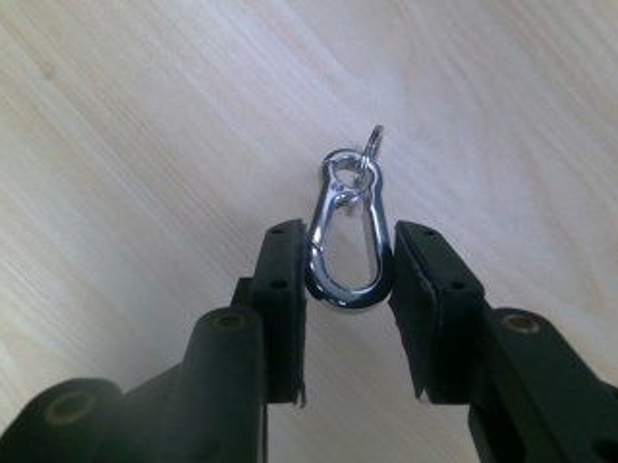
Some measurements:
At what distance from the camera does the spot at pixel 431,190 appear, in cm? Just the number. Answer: 15.5
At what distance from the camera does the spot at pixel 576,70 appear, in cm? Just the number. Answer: 15.3
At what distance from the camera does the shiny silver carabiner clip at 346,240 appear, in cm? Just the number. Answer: 15.5
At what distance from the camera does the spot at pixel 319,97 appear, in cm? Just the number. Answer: 15.3
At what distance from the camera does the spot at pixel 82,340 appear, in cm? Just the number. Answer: 15.8
